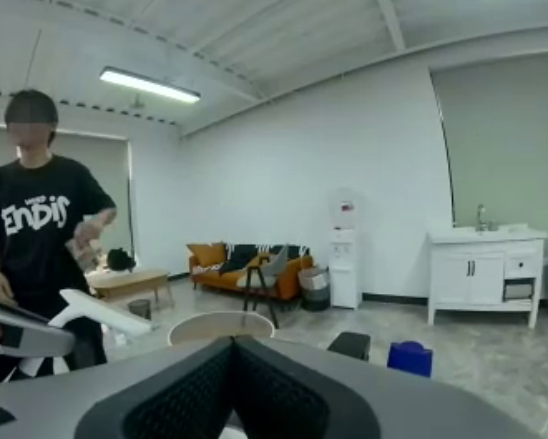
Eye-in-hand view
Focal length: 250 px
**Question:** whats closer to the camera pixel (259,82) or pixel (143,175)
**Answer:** pixel (259,82)

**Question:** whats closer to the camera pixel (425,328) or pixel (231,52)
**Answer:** pixel (425,328)

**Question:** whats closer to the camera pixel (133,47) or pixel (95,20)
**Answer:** pixel (95,20)

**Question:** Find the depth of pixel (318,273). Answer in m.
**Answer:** 2.63

